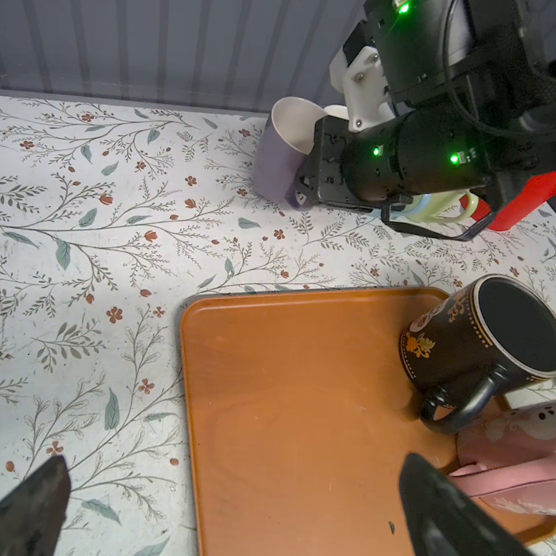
The left/right gap between the gripper fingers and the orange tray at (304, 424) measures 7.4 cm to the right.
To line up with the black mug, the gripper must shift right.
Along the gripper's pointing direction, the black mug lies ahead of the fingertips by 18.5 cm.
